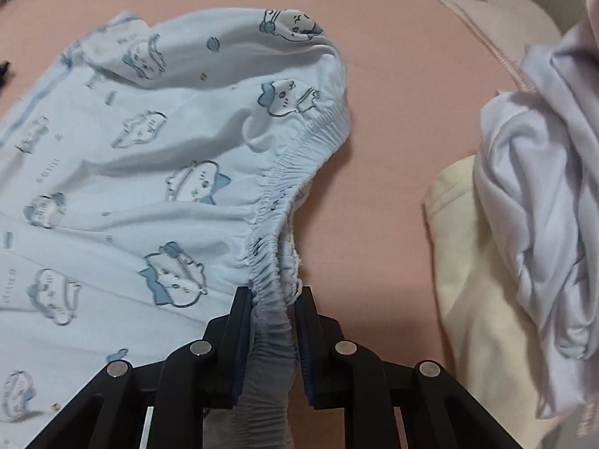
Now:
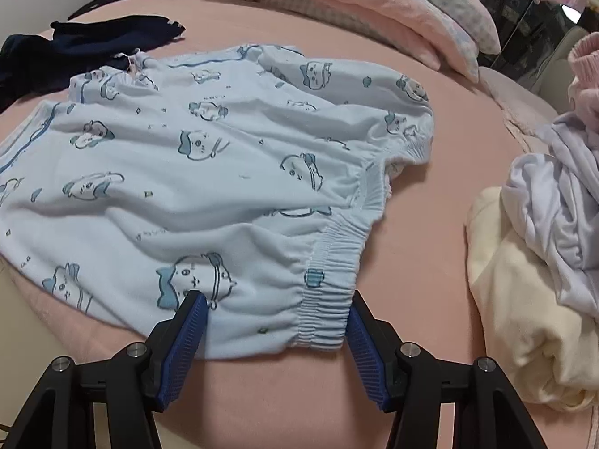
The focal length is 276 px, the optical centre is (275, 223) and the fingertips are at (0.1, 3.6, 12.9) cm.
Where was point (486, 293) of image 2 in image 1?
[461, 349]
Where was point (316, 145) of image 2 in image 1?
[177, 211]
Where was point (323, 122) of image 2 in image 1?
[174, 150]
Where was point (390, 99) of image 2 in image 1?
[261, 54]
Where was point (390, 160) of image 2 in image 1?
[288, 200]
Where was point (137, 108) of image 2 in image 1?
out of view
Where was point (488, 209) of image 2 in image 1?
[457, 203]
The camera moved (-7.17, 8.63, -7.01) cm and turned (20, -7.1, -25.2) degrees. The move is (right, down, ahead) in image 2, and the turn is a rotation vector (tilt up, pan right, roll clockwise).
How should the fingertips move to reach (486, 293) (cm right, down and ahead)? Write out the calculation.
Match in image 1: (461, 349)
Lens distortion: too large to triangulate
Estimated depth ≈ 13.6 cm
Right of the camera ≈ 13.7 cm
Down from the camera ≈ 4.6 cm
Offset = (right, down, depth) - fingertips = (13.7, 4.6, 13.6) - (0.1, 3.6, 12.9) = (13.6, 1.0, 0.7) cm
Between the fingers? no
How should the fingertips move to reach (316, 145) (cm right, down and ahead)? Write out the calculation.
Match in image 1: (177, 211)
Lens distortion: small
Without the rotation = (177, 211) rotated by (-20, 7.1, 25.2) degrees = (205, 272)
Parallax in y = 272 - 145 = 127 px
Pixels from centre = 272 - 223 = 49 px
Depth = (focal length · move down - pixels from centre · move ahead) / parallax = (276 · 8.63 - 49 · (-7.01)) / 127 = (2381.88 - (-343.49)) / 127 = 2725.37 / 127 = 21.5 cm
Right of the camera ≈ 3.3 cm
Down from the camera ≈ -6.3 cm
Offset = (right, down, depth) - fingertips = (3.3, -6.3, 21.5) - (0.1, 3.6, 12.9) = (3.2, -9.9, 8.6) cm
Between the fingers? no
